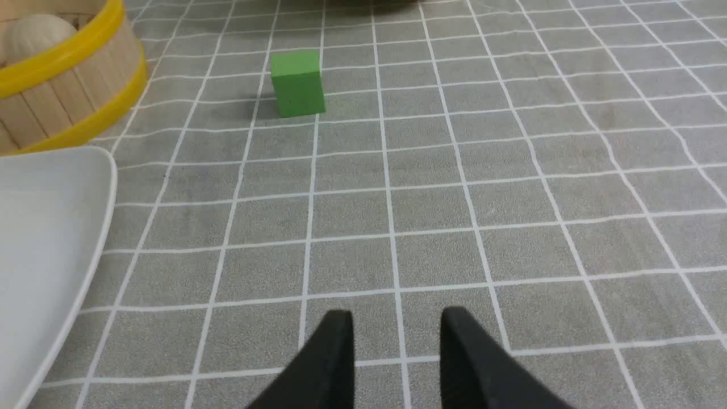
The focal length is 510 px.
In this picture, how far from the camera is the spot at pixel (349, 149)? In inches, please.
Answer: Roughly 14.3 in from the viewpoint.
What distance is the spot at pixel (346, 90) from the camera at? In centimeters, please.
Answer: It's about 42.1 cm away.
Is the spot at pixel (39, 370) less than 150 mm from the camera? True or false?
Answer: False
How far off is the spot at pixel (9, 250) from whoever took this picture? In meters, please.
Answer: The spot at pixel (9, 250) sits about 0.300 m away.
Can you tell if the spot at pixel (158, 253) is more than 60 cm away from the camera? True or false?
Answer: False
